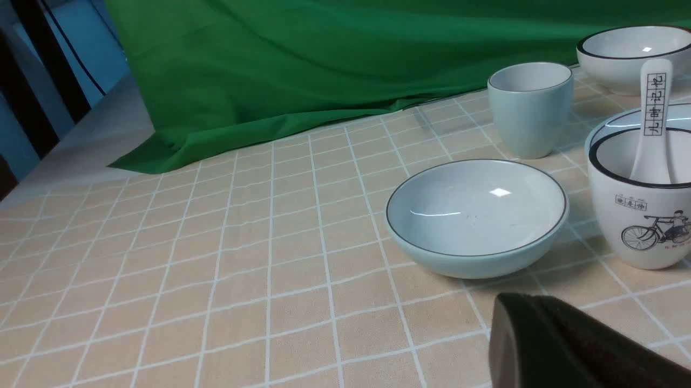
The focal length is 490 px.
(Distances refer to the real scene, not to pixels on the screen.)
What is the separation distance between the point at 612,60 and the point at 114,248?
1.751 feet

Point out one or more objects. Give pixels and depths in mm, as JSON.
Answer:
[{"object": "wide pale bowl", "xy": [475, 215], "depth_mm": 401}, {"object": "plain pale blue cup", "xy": [530, 108], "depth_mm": 426}]

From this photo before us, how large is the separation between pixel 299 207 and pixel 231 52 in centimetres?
24.7

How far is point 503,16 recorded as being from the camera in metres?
0.612

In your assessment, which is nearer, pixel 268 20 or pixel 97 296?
pixel 97 296

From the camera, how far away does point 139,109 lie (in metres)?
0.843

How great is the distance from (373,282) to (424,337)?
6.7cm

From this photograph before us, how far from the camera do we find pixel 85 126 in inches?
32.77

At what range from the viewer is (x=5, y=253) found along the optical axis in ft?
1.712

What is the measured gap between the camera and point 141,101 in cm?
88.2

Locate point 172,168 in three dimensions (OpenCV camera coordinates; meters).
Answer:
(-0.222, -0.040, 0.621)

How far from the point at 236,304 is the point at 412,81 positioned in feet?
1.271

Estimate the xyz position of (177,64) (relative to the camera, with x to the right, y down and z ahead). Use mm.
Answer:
(-210, -168, 605)

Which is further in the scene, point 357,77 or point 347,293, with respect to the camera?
point 357,77

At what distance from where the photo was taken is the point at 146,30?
584 millimetres

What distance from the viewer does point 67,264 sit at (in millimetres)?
480

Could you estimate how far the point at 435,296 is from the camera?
1.127 ft

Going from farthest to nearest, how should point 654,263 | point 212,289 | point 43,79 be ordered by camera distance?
point 43,79
point 212,289
point 654,263
